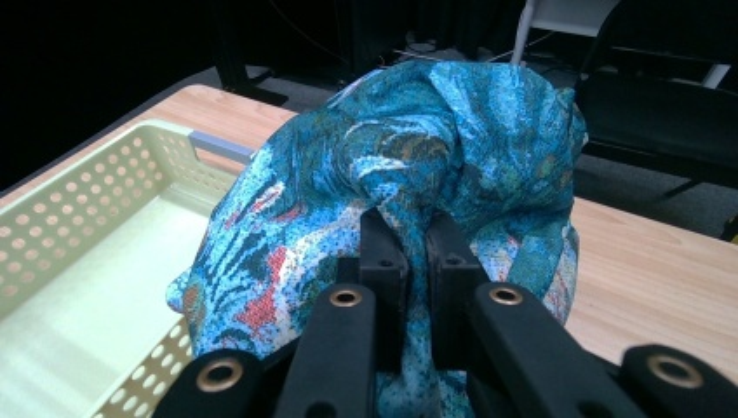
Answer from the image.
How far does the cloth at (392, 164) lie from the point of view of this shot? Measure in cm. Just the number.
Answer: 9.2
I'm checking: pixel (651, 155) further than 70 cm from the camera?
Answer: yes
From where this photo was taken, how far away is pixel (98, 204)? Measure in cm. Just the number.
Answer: 37.5
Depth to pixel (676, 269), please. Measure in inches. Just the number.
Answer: 13.9
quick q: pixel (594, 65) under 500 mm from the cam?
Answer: no
